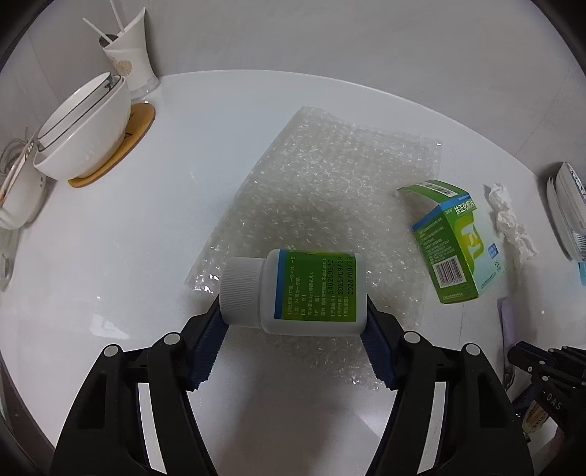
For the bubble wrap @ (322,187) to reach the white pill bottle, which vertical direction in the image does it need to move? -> Down
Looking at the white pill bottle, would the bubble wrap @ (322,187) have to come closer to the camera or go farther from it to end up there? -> Closer
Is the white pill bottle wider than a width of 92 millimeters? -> No
